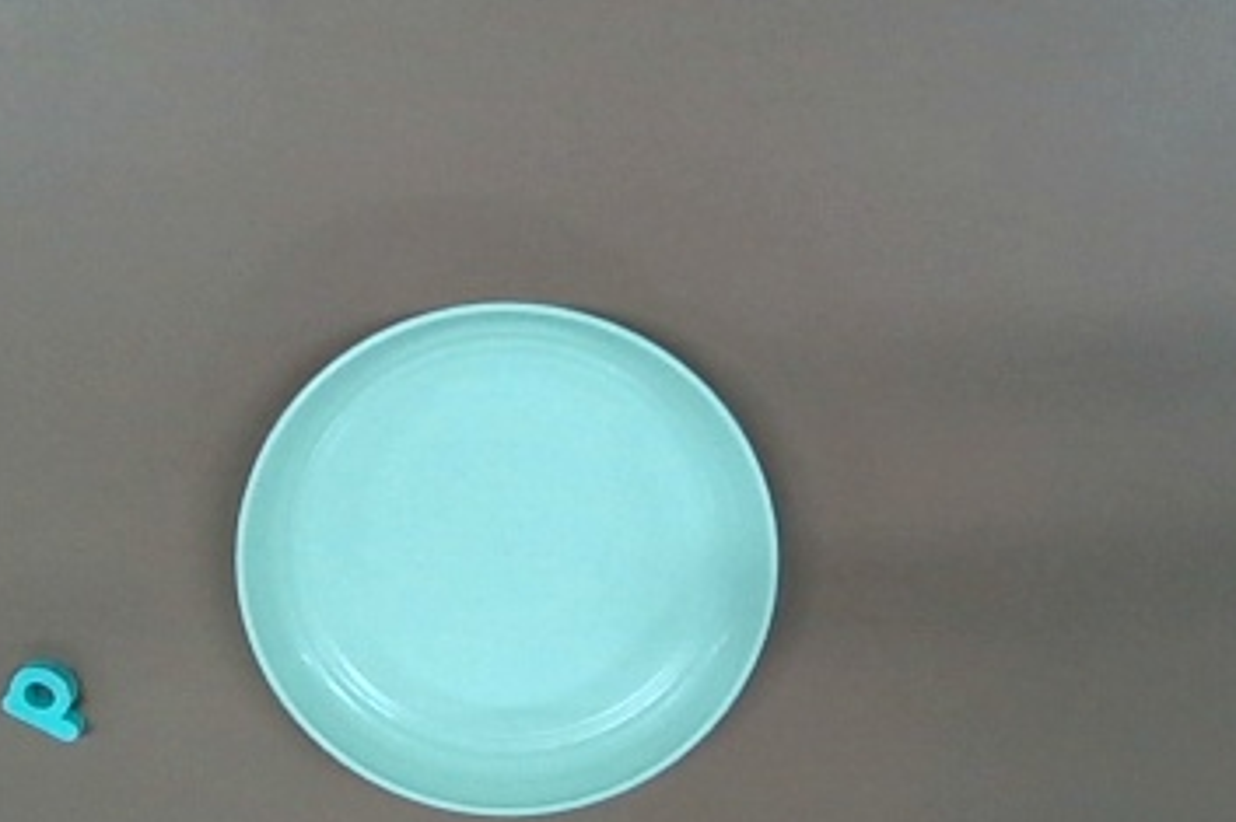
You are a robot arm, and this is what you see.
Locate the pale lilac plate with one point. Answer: There isn't a pale lilac plate in this view.
